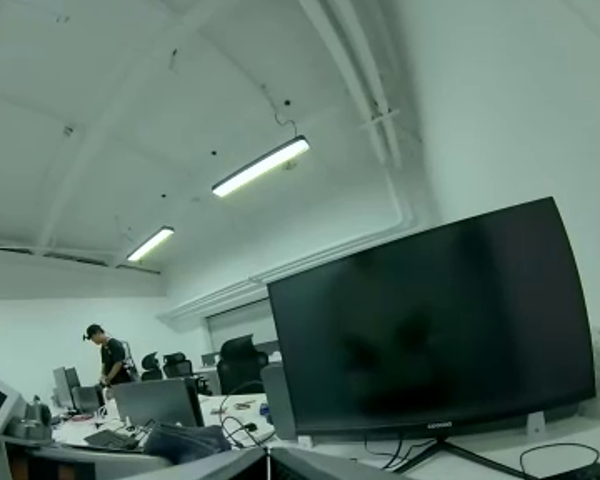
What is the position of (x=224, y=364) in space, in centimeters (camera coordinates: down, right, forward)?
(93.5, -58.6, 171.3)

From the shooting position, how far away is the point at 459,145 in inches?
66.63

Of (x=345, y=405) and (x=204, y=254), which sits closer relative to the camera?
(x=345, y=405)

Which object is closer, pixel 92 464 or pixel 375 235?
pixel 92 464

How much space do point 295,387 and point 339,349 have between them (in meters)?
0.13

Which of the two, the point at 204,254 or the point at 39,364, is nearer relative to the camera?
the point at 39,364

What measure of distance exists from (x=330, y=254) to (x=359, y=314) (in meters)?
2.99

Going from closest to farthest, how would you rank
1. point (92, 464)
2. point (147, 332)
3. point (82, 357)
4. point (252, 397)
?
point (92, 464) → point (252, 397) → point (82, 357) → point (147, 332)

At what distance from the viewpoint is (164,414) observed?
0.82 m

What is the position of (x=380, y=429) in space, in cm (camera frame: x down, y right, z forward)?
(34.5, 16.6, 38.0)

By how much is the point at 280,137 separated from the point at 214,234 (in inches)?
82.22

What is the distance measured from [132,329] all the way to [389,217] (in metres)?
4.48

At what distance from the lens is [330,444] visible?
539 millimetres

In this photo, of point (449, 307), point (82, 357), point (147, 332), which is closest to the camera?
point (449, 307)

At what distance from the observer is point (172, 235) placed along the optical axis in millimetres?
4261

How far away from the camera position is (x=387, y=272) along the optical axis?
468 millimetres

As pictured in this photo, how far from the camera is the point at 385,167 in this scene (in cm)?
321.2

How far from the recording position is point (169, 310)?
4197mm

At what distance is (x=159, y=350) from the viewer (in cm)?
387.4

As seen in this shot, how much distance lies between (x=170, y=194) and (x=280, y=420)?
3.57 meters

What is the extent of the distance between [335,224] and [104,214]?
3.34 metres

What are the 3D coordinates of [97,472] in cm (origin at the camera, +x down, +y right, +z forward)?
(13.4, -12.7, 8.1)

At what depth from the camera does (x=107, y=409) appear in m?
1.28
